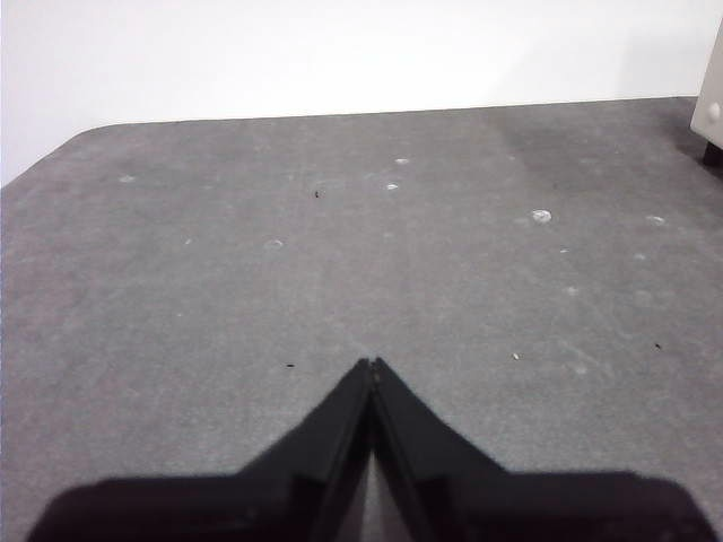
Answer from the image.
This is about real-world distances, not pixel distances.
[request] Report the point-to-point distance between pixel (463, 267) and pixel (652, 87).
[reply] About 55 centimetres.
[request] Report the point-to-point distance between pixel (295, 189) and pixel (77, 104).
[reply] About 42 centimetres.
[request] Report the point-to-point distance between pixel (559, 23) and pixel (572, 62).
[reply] About 6 centimetres.
